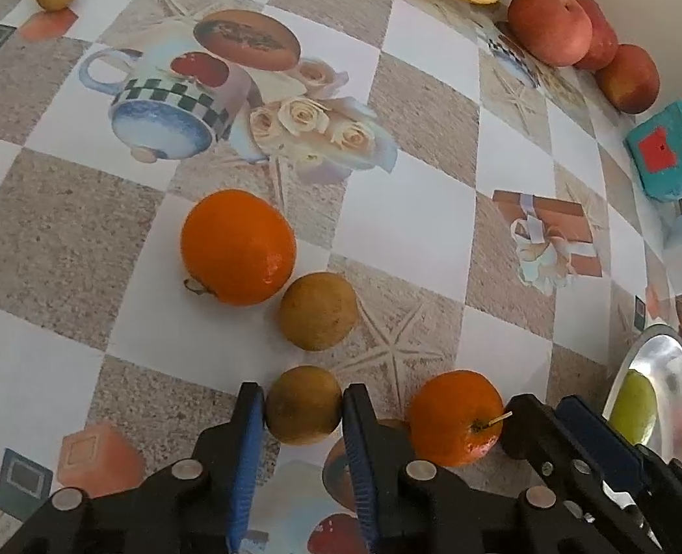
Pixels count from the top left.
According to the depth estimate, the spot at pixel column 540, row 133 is 9.0 in from the camera.
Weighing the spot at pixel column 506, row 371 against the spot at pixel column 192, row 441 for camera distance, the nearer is the spot at pixel column 192, row 441.
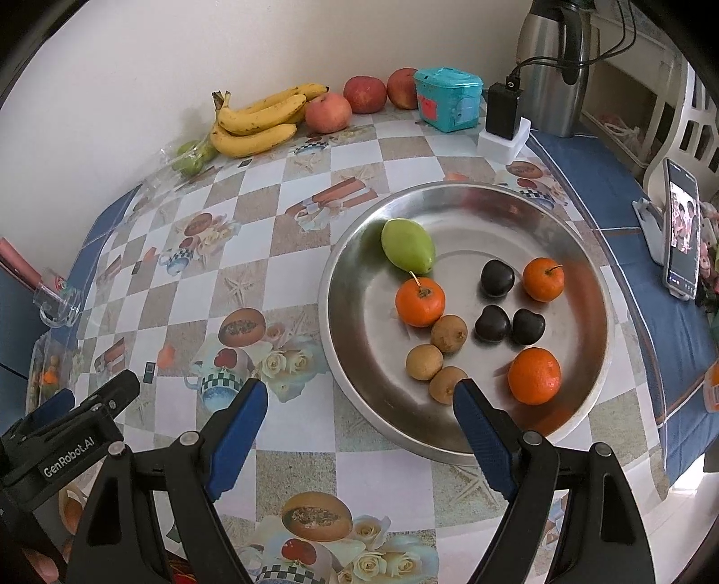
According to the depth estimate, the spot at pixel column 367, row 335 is 8.1 in from the camera.
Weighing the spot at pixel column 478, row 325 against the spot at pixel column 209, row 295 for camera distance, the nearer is the spot at pixel column 478, row 325.
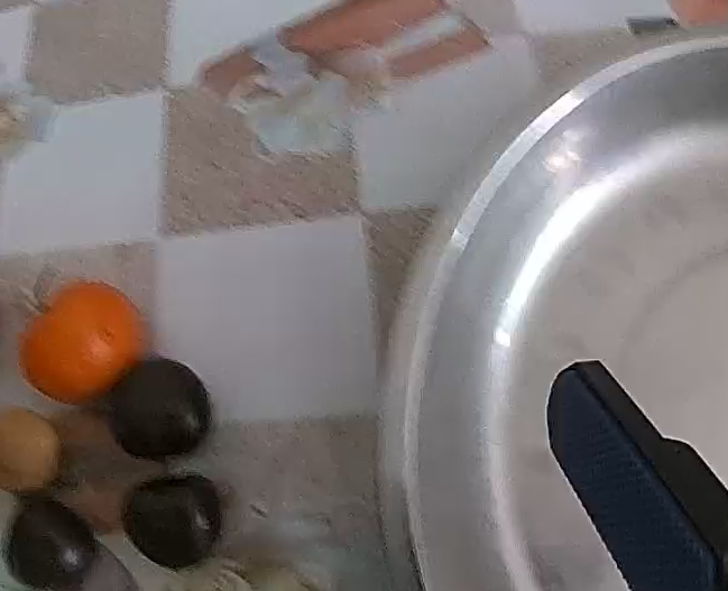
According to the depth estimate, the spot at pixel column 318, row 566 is 6.9 in from the camera.
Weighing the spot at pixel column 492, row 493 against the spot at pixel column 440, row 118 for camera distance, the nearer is the spot at pixel column 492, row 493.
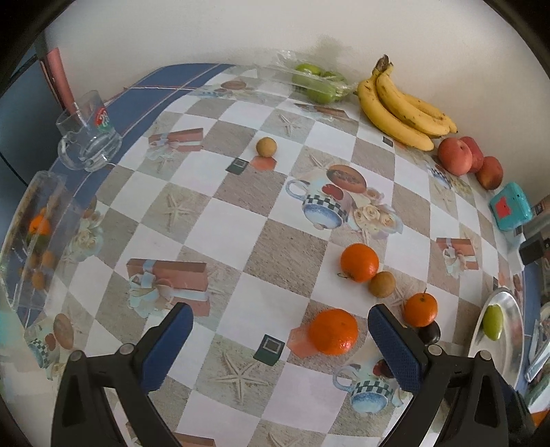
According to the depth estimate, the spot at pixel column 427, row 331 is 6.2 in from the camera.
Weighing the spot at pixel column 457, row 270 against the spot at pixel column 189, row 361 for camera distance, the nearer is the spot at pixel column 189, row 361.
